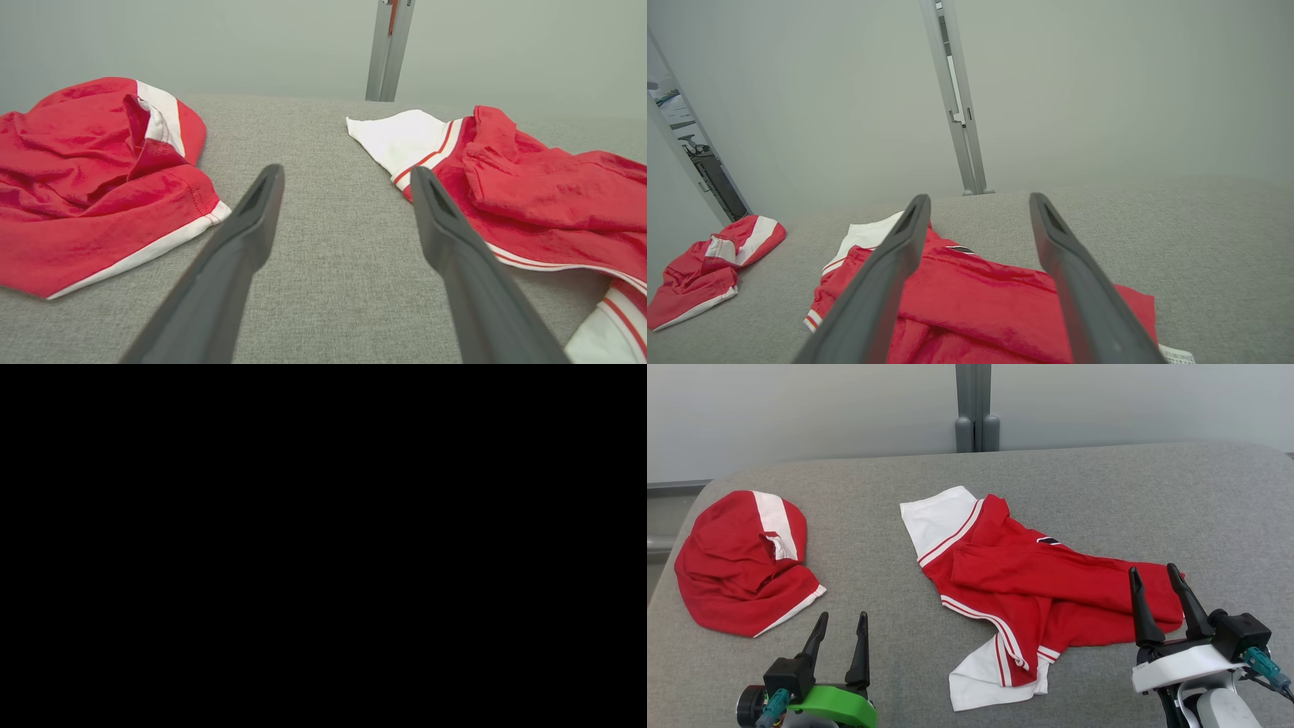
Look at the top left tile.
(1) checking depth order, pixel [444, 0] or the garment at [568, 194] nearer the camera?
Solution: The garment at [568, 194], by the look of it.
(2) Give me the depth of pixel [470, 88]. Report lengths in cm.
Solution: 75.8 cm.
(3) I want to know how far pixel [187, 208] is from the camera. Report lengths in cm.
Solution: Maybe 22.6 cm.
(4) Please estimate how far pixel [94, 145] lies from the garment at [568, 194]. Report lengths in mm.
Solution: Around 395 mm.
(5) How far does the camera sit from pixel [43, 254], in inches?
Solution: 7.7 in or so.
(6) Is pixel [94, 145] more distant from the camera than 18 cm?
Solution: Yes.
